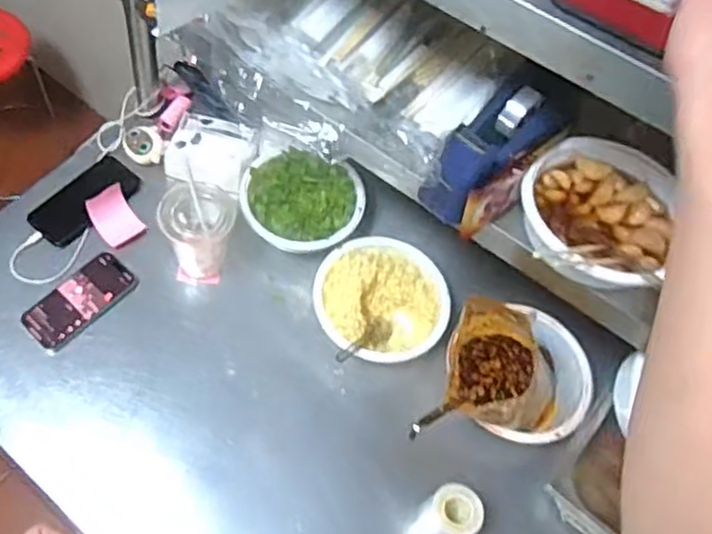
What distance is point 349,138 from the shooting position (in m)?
0.764

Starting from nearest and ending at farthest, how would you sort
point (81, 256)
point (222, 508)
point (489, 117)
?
point (489, 117)
point (222, 508)
point (81, 256)

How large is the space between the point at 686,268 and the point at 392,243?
1.878 ft

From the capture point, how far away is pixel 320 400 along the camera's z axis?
85.3 cm

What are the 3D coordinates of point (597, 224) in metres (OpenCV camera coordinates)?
(0.247, -0.045, 0.725)

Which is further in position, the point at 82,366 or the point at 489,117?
the point at 82,366

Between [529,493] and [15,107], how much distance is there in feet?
5.250

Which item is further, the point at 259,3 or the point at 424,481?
the point at 424,481

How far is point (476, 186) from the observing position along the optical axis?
2.227 ft

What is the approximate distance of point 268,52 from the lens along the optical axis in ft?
2.530

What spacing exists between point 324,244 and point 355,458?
27.7cm

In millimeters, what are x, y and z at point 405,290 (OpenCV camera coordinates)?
(64, 30, 913)

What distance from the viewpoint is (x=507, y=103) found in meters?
0.700

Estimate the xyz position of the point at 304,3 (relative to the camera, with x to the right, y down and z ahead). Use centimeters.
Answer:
(-6.0, -30.8, 77.0)

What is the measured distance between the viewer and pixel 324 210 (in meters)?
0.945

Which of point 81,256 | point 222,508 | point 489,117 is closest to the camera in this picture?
point 489,117

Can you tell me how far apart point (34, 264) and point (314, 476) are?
0.465 metres

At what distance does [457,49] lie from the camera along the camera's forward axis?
839mm

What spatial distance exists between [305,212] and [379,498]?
1.249 ft

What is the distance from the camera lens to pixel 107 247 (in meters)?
0.911

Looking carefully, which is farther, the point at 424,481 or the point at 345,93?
the point at 424,481

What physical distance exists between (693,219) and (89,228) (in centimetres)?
77.8

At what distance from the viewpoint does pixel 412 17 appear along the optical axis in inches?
32.16
